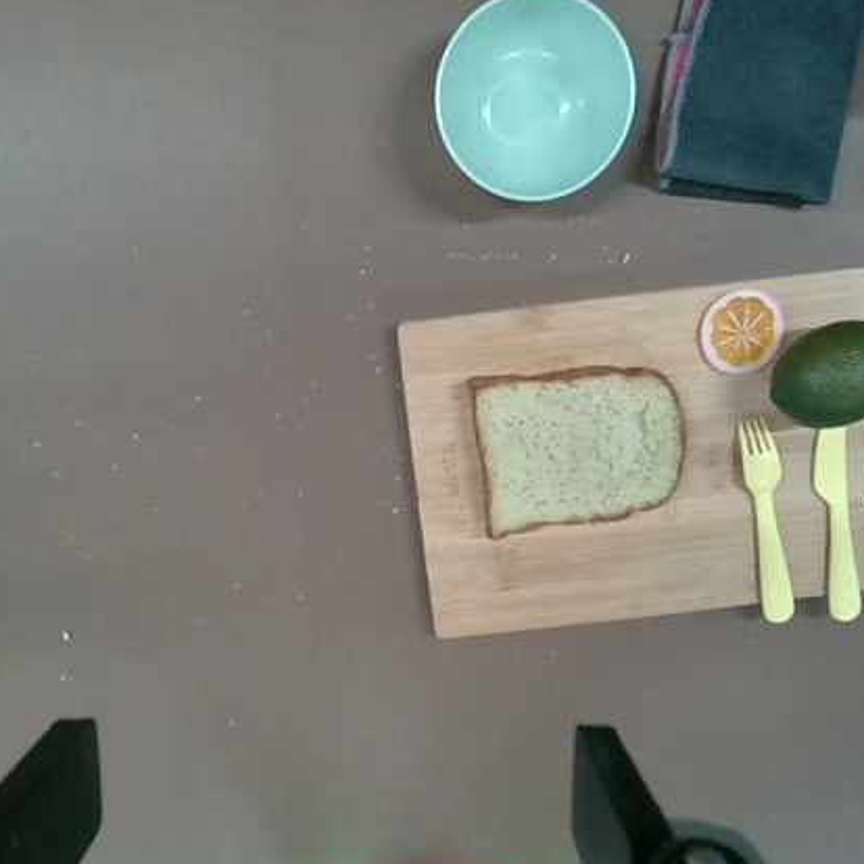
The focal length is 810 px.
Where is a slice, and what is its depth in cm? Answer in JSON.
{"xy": [581, 445], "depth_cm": 55.4}
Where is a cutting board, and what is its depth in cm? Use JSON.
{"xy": [681, 556], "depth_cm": 59.1}
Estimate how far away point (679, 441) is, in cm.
55.5
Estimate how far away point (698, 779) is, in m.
0.65
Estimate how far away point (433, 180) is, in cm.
54.4
